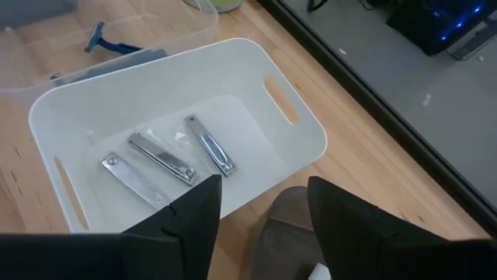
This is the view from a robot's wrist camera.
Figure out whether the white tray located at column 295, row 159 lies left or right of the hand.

Right, judging by the image.

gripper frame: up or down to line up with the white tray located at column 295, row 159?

It's down.

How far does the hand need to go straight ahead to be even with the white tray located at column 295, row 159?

12.2 cm along the approach axis.

